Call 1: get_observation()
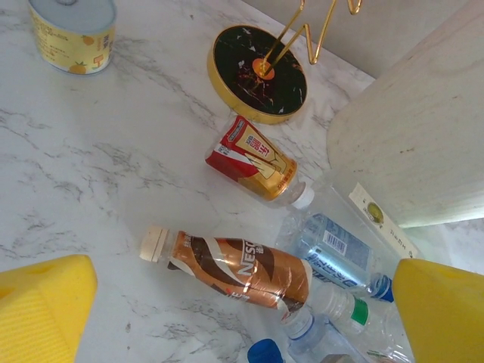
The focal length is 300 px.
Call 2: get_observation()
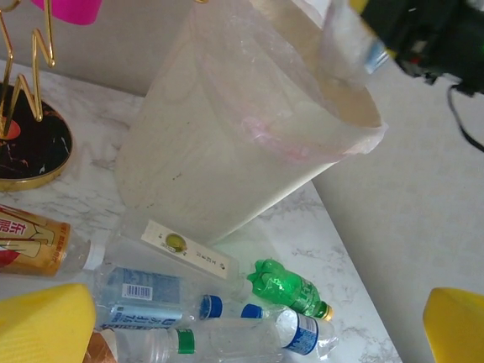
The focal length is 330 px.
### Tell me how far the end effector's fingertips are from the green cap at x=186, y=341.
309 millimeters in a straight line.

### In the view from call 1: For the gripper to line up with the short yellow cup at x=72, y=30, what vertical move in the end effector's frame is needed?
Shift 60 millimeters up to line up.

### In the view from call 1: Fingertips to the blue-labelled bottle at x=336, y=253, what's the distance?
Close to 249 millimeters.

